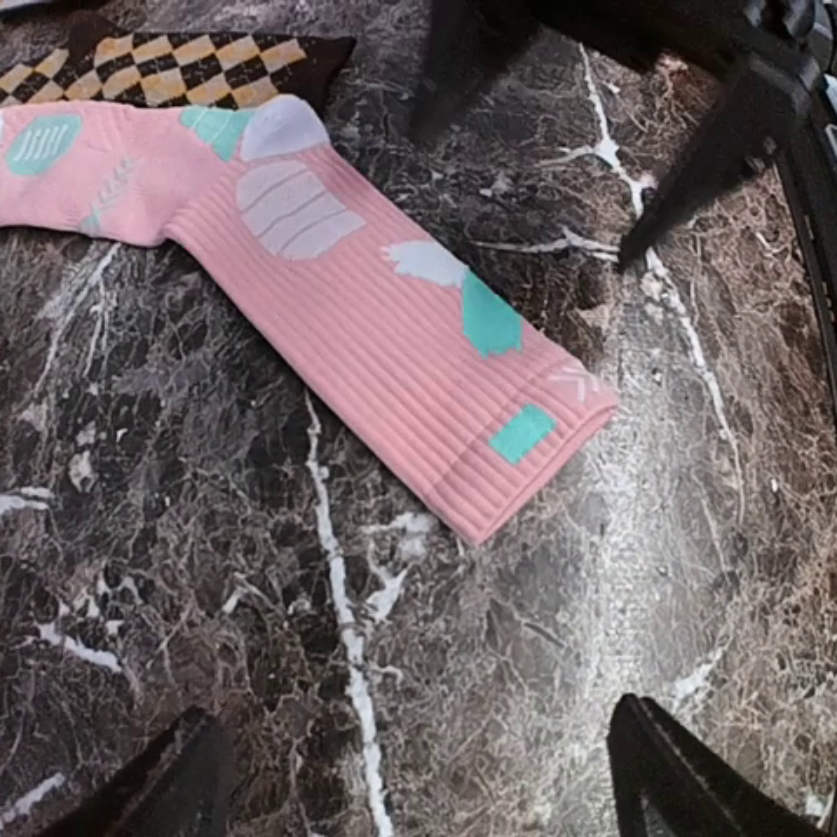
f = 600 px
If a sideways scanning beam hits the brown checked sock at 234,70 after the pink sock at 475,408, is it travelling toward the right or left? left
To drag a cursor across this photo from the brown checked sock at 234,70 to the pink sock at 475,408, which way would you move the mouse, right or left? right
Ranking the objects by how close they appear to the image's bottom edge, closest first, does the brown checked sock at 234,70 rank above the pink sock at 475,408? no
